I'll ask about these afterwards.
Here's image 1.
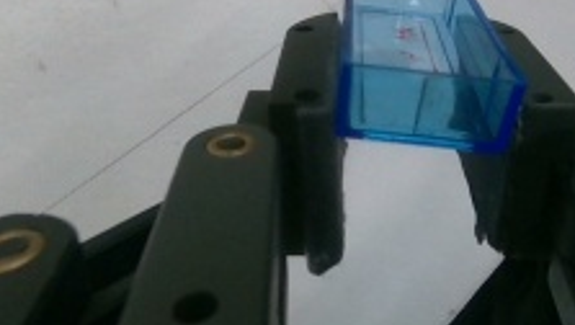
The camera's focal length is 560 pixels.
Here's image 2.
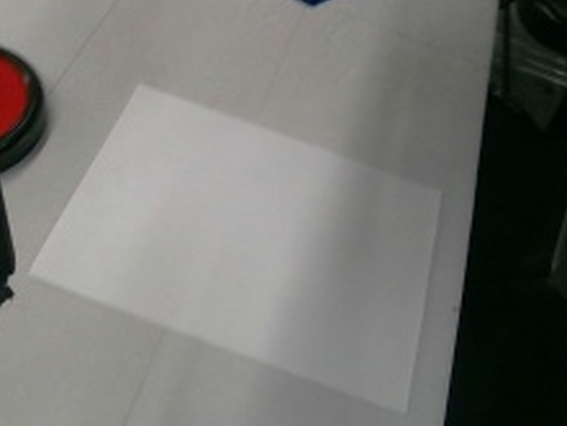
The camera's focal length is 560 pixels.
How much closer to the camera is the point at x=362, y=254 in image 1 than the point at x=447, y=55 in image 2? 13.7 centimetres.
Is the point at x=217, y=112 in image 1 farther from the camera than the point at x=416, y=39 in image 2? No.
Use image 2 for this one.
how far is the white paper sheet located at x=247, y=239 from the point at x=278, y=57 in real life Around 10.8 centimetres.
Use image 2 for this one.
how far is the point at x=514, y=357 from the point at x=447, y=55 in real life Around 16.7 centimetres.
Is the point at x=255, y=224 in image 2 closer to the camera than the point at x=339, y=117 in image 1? No.
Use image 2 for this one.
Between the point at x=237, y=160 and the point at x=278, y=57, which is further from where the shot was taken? The point at x=278, y=57.
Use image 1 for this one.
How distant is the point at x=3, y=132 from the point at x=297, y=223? Around 12.8 centimetres.
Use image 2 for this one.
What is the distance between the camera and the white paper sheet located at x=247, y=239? Around 23.0 centimetres.
